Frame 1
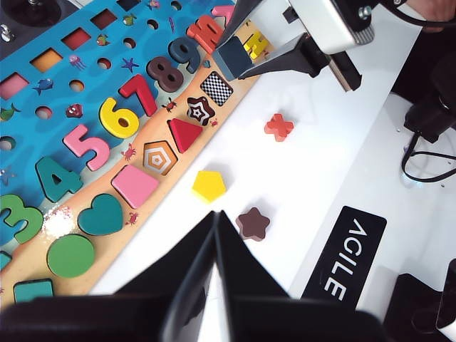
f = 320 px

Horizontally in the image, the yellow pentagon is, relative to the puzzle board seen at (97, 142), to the right.
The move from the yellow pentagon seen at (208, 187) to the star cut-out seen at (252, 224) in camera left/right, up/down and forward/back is 2.1 in to the right, 1.8 in down and 0.1 in back.
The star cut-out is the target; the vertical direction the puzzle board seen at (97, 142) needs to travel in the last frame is down.
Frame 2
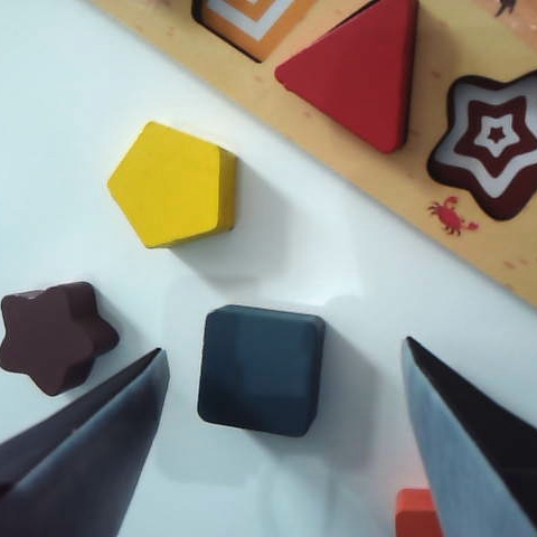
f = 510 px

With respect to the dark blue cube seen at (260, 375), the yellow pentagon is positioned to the left in the frame.
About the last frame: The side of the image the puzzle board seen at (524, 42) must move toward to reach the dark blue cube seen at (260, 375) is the left.
